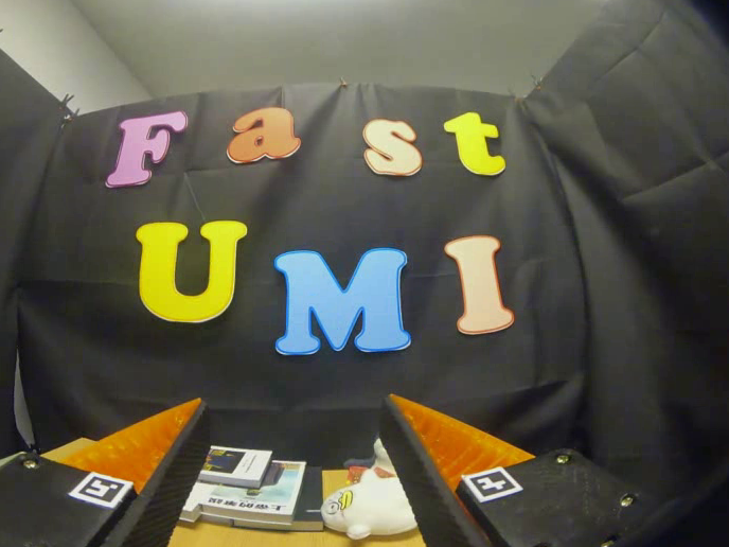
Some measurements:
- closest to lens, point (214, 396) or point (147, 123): Point (214, 396)
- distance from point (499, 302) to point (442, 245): 24.9 cm
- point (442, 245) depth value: 98.0 cm
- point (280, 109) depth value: 105.3 cm
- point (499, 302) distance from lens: 94.2 cm
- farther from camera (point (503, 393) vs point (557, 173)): Point (557, 173)
